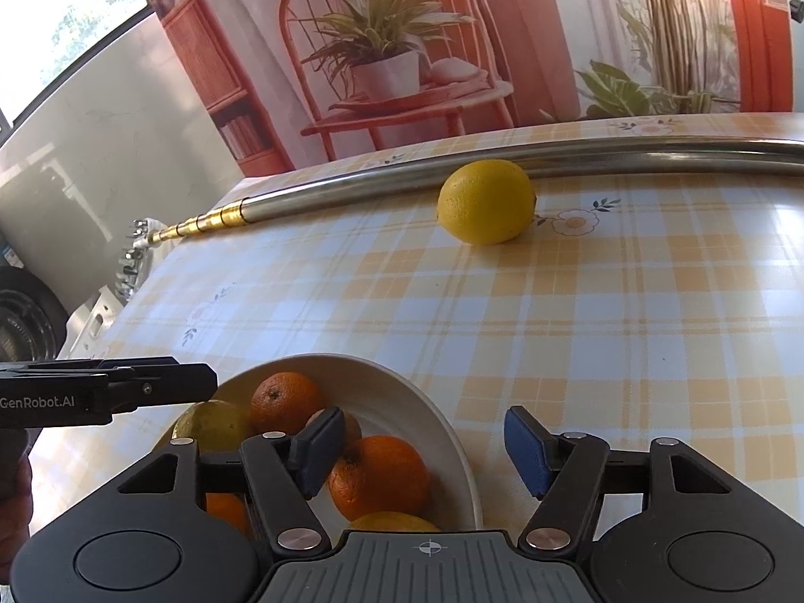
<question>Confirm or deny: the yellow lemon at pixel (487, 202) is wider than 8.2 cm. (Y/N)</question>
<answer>N</answer>
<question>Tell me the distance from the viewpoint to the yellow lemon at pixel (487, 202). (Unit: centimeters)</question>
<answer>I'd say 23.7 cm.</answer>
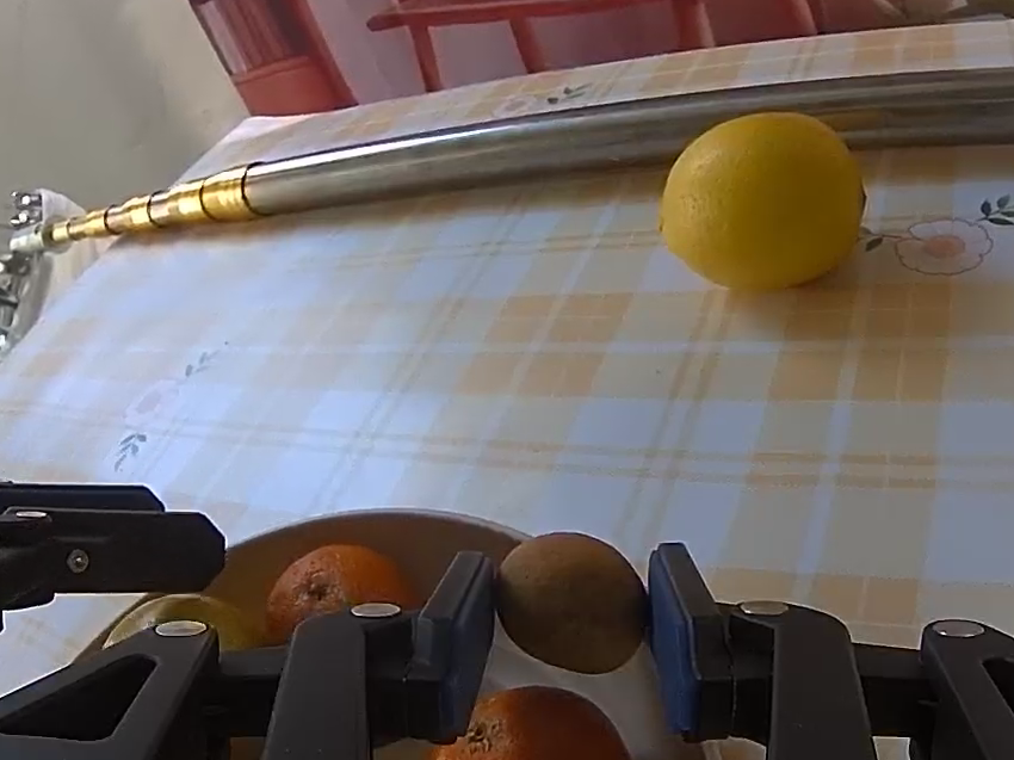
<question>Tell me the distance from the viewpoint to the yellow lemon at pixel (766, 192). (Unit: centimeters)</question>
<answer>I'd say 24.2 cm.</answer>
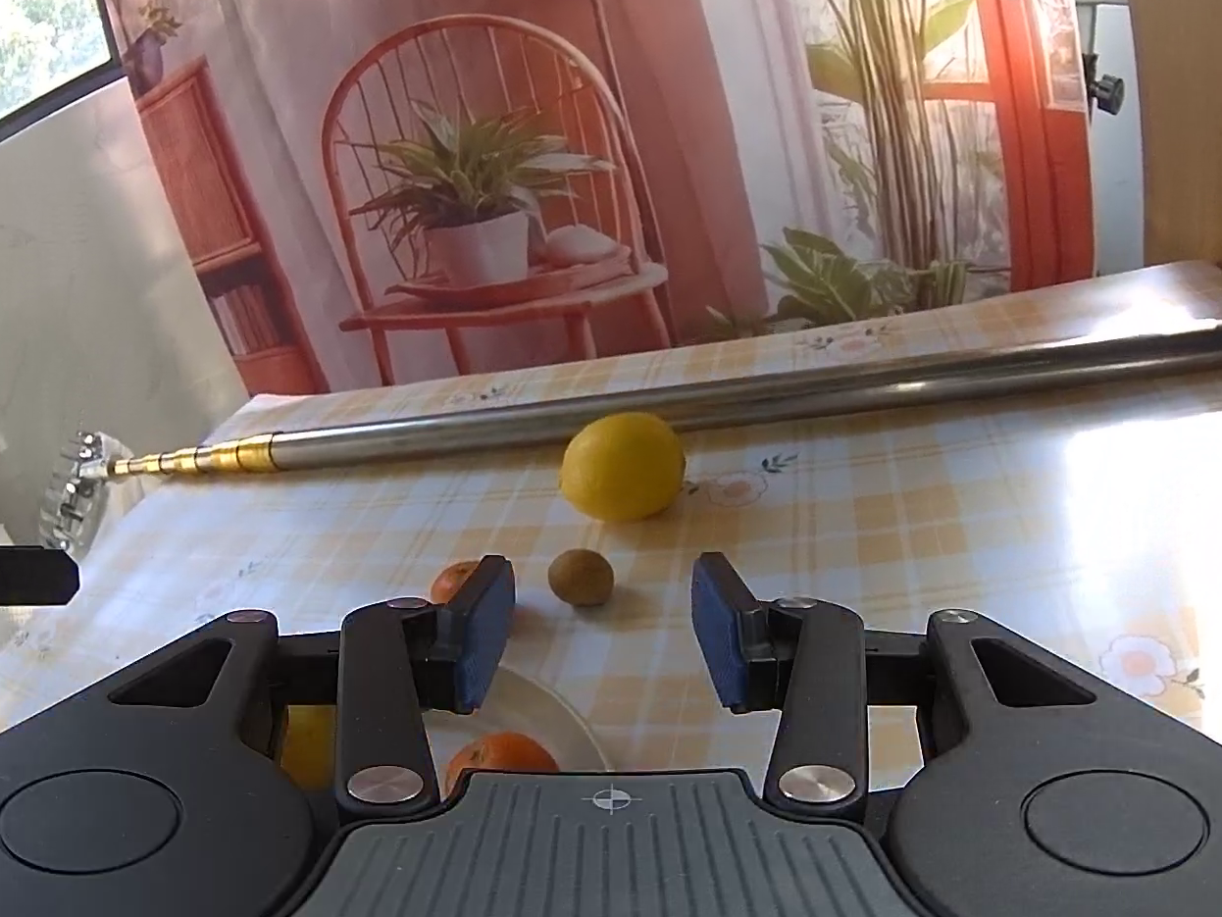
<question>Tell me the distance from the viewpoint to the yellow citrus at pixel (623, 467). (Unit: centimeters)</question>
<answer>I'd say 34.5 cm.</answer>
